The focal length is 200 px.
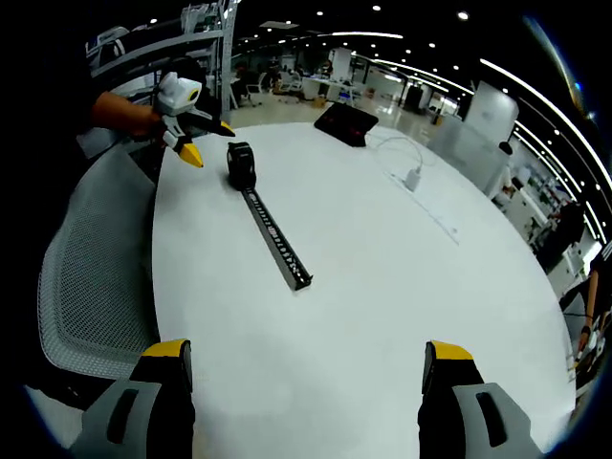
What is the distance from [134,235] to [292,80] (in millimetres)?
4829

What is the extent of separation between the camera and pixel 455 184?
1.961 feet

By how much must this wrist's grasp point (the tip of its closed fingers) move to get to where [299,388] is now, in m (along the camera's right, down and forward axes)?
(-0.013, 0.096, 0.055)

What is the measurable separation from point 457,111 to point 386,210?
18.051ft

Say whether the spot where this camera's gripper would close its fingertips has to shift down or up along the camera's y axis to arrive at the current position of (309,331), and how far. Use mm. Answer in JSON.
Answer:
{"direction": "down", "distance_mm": 42}

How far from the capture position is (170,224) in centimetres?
29.8

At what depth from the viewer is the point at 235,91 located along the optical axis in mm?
3063

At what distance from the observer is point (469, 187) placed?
2.038 ft

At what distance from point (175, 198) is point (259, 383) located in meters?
0.367

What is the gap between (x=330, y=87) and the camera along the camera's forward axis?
11.484ft

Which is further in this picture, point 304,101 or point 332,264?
point 304,101

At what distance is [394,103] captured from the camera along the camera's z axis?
4251 millimetres

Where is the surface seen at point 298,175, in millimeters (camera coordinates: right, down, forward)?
(-20, -152, 429)

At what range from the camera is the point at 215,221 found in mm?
316

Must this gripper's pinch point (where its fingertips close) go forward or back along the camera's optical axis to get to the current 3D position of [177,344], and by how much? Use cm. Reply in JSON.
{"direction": "back", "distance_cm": 4.0}

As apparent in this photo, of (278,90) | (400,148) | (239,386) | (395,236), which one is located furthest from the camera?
(278,90)

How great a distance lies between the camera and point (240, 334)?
0.211 metres

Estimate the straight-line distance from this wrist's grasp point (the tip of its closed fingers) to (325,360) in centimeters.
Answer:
10.9

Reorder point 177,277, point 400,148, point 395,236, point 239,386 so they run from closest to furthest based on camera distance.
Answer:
point 239,386 < point 177,277 < point 395,236 < point 400,148

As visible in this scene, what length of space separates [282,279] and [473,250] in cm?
45.3

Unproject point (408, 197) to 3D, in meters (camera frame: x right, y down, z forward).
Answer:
(0.250, -0.116, 0.449)

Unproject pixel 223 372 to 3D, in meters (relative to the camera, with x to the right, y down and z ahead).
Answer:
(-0.094, 0.142, 0.178)

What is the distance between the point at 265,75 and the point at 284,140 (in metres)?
4.282

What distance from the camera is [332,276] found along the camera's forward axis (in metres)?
0.279

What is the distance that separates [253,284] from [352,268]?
0.468 ft

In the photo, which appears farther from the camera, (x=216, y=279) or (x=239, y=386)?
(x=216, y=279)

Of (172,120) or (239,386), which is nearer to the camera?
(239,386)
